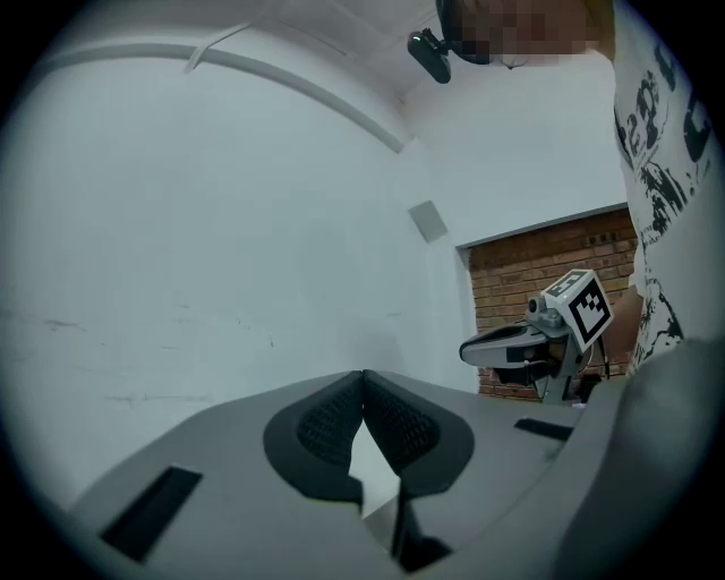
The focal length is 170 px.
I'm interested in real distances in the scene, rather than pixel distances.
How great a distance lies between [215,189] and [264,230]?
0.19 metres

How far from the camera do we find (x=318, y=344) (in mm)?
493

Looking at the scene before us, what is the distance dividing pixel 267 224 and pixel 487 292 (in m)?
1.17

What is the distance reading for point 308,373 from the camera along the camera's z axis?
458 millimetres

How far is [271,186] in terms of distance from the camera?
45.3 cm

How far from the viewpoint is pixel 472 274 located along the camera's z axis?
99.4 cm

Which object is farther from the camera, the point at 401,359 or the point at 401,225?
the point at 401,225

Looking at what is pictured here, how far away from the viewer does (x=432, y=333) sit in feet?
3.04

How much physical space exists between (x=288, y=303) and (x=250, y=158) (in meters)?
0.48

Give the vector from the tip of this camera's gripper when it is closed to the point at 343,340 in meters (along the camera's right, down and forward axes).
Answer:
(-0.072, 0.126, 0.441)

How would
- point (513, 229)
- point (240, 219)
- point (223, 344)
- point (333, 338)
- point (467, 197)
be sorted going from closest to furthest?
point (223, 344) < point (240, 219) < point (333, 338) < point (513, 229) < point (467, 197)

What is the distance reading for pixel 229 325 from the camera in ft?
1.14

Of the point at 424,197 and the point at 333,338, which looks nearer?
the point at 333,338

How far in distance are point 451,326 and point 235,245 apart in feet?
3.39

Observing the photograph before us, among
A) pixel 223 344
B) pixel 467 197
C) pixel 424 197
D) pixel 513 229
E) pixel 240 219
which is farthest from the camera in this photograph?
pixel 424 197

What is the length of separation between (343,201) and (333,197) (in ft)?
0.15

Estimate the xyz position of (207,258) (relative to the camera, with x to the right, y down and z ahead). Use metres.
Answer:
(-0.378, -0.068, 0.330)

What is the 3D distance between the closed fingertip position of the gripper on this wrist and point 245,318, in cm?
40.3

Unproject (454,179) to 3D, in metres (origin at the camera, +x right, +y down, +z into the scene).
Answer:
(0.568, -0.664, 0.882)

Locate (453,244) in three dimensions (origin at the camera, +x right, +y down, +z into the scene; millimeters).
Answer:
(526, -247, 909)

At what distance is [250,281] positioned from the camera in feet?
1.30

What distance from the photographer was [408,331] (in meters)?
0.78

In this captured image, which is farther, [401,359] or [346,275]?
[401,359]

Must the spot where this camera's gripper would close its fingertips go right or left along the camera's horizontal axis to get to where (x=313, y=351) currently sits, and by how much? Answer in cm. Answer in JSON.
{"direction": "left", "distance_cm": 15.6}

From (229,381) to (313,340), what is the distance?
251mm

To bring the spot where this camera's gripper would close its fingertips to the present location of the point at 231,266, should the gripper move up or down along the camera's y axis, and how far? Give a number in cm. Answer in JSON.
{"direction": "up", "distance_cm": 10.3}

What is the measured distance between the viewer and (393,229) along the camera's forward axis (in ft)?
2.69
